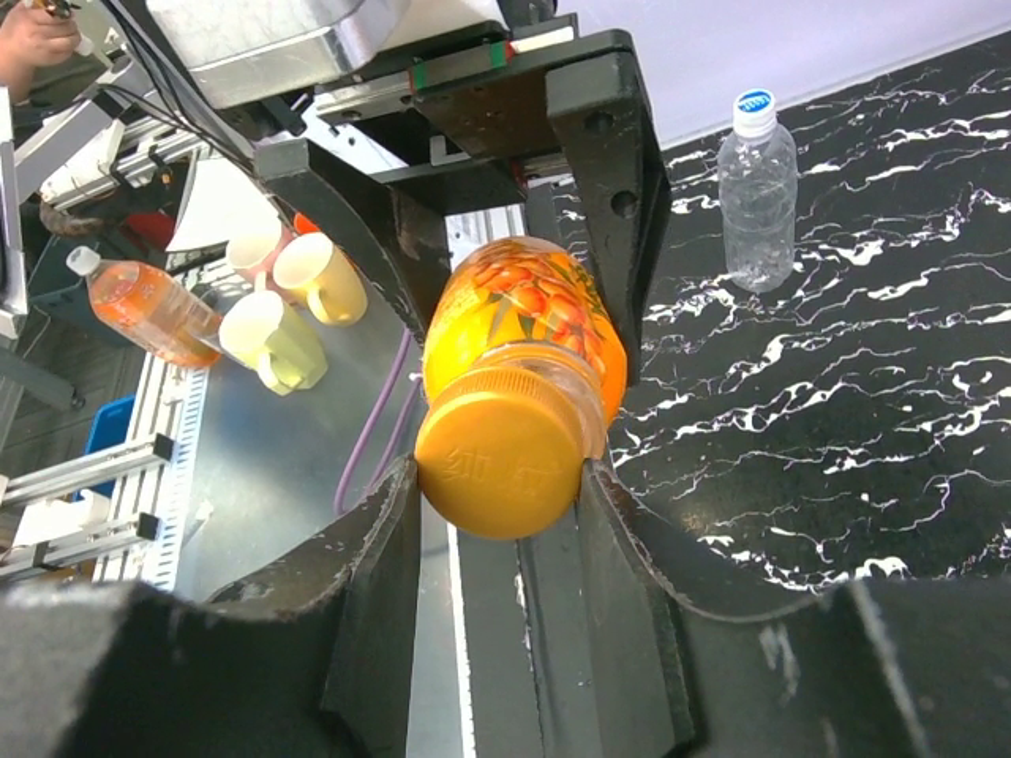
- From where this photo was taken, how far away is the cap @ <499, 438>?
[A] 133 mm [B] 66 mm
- A
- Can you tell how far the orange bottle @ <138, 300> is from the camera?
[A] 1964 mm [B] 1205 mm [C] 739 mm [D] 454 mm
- C
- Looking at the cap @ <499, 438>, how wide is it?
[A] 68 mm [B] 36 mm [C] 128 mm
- B
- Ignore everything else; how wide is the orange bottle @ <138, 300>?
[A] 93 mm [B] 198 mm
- A
